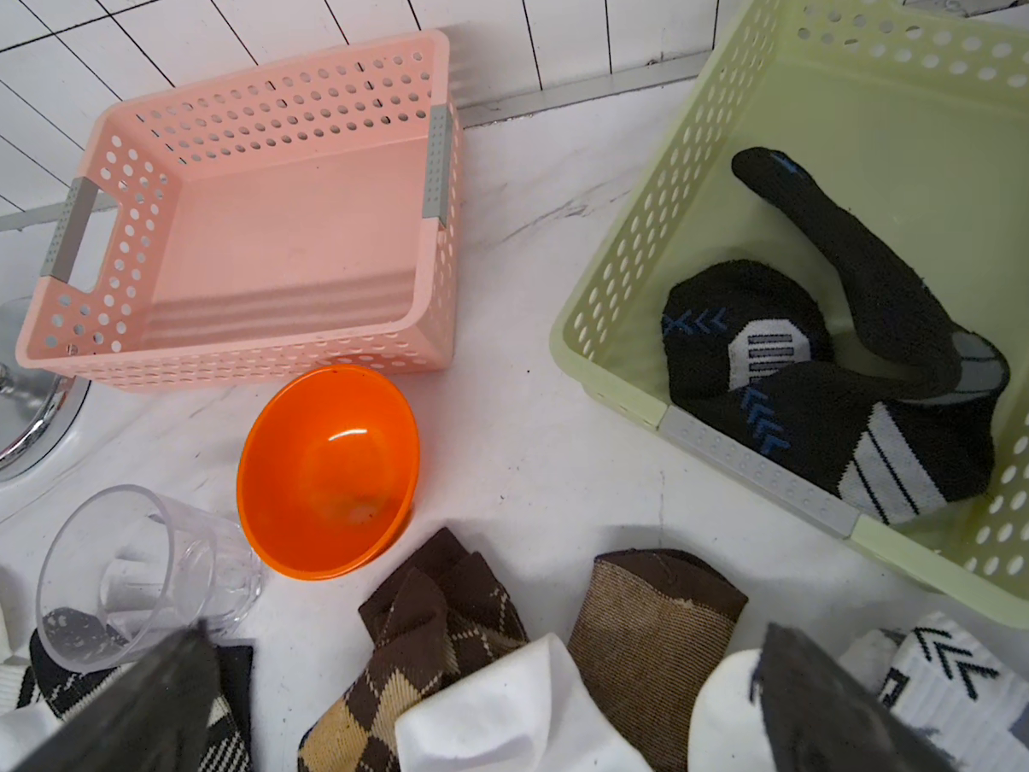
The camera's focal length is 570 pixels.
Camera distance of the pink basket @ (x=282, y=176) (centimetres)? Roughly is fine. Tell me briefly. In camera coordinates, the pink basket @ (x=282, y=176) has a depth of 50 centimetres.
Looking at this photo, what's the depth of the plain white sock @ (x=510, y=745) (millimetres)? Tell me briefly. The estimated depth of the plain white sock @ (x=510, y=745) from the camera is 250 millimetres.
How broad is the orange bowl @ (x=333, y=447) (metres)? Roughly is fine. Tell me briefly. To fit around the orange bowl @ (x=333, y=447), the fingers should spread 0.10 metres.
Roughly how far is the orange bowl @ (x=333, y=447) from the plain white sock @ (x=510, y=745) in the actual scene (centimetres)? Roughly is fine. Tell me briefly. The 3D distance between the orange bowl @ (x=333, y=447) and the plain white sock @ (x=510, y=745) comes to 18 centimetres.
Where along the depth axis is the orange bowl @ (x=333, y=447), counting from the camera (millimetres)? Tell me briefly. Measured from the camera, the orange bowl @ (x=333, y=447) is 359 millimetres away.
